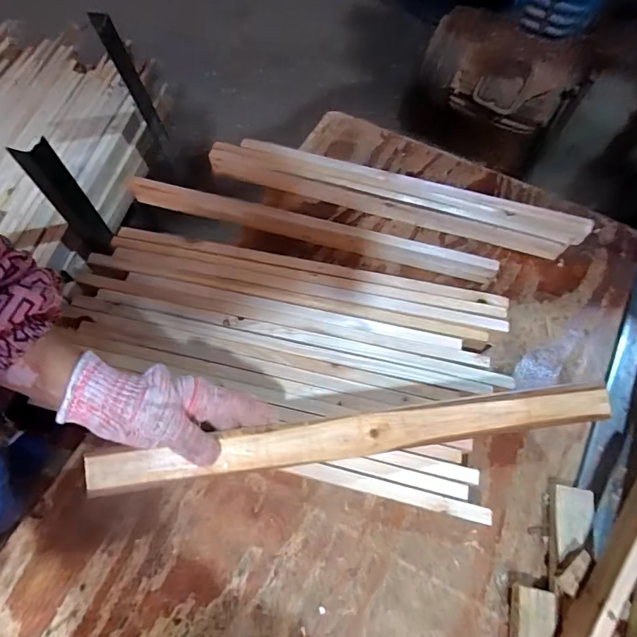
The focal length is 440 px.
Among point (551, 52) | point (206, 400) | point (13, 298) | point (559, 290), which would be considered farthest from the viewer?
point (551, 52)

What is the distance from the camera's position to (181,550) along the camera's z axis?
457 mm

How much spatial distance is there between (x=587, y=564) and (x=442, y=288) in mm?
318

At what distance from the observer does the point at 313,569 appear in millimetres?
453

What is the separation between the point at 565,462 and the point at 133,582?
0.478 m

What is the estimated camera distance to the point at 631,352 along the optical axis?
0.567m

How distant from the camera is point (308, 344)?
51.0cm

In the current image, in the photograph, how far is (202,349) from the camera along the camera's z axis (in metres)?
0.506

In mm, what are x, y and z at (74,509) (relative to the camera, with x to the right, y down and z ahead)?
(-257, 201, 467)

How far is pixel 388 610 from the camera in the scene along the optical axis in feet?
1.450

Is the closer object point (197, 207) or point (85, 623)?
point (85, 623)

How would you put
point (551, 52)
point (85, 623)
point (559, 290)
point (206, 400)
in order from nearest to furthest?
point (206, 400)
point (85, 623)
point (559, 290)
point (551, 52)

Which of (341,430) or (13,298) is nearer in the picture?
(13,298)

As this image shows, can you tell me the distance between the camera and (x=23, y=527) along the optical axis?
1.501ft

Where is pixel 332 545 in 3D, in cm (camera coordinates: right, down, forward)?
(1.5, 23.7, 46.3)

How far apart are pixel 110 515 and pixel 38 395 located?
18.3 cm

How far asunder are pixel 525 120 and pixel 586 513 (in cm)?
80.0

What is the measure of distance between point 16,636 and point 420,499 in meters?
0.411

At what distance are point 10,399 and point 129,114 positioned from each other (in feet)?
1.969

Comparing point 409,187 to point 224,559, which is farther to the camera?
point 409,187

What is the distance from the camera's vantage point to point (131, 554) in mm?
453

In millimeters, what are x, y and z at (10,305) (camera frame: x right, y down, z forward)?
(-220, -9, 317)

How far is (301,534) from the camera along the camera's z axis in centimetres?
46.5
